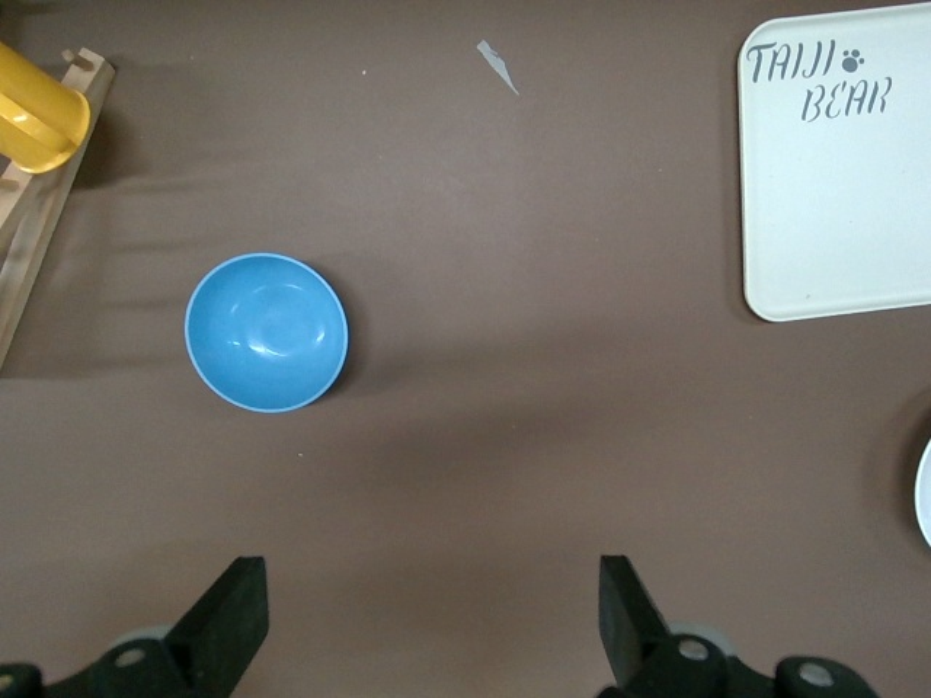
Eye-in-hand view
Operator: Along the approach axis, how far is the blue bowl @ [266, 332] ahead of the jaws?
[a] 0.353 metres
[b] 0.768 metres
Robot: a
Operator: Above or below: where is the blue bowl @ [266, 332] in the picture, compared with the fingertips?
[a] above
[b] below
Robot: a
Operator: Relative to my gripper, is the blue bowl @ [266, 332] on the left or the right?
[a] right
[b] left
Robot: b
